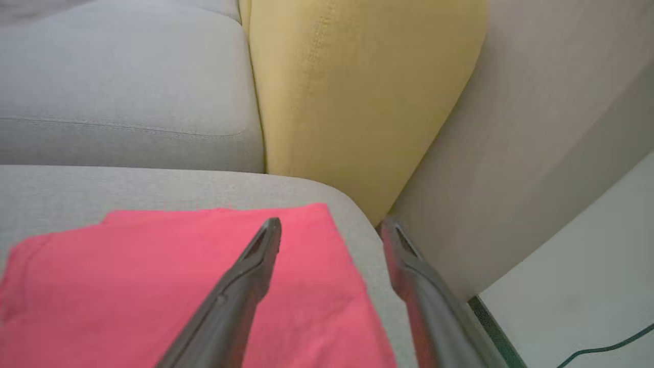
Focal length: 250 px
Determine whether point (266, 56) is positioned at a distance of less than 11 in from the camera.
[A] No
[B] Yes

A

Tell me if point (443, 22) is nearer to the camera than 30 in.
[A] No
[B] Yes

B

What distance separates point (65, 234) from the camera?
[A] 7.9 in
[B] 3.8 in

A

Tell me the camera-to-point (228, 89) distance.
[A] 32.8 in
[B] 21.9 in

B

